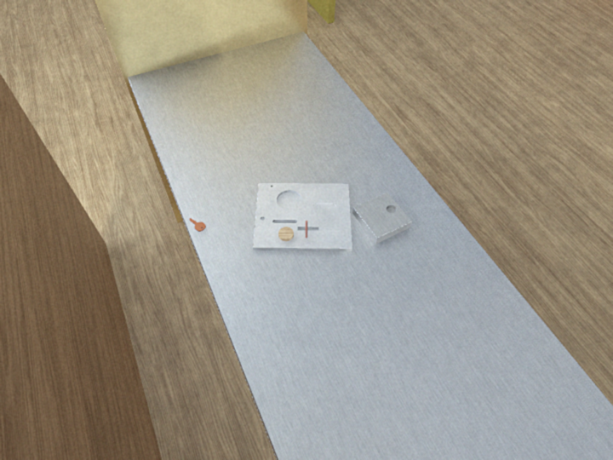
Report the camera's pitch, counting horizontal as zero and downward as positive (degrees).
54 degrees
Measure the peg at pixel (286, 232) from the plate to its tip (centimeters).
0.8 centimeters
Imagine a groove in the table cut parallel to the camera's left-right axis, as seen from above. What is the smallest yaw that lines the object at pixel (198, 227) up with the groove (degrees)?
41 degrees
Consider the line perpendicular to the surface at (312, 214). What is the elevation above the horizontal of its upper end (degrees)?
90 degrees
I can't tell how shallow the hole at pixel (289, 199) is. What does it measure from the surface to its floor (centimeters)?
0.7 centimeters
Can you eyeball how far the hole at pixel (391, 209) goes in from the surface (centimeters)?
0.9 centimeters
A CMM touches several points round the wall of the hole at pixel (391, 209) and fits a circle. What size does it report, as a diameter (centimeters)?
2.2 centimeters
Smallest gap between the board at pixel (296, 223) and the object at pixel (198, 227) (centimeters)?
10.2 centimeters
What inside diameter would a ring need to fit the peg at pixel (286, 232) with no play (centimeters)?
3.1 centimeters
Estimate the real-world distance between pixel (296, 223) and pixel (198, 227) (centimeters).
20.2 centimeters
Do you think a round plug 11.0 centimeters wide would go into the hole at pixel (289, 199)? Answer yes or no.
no
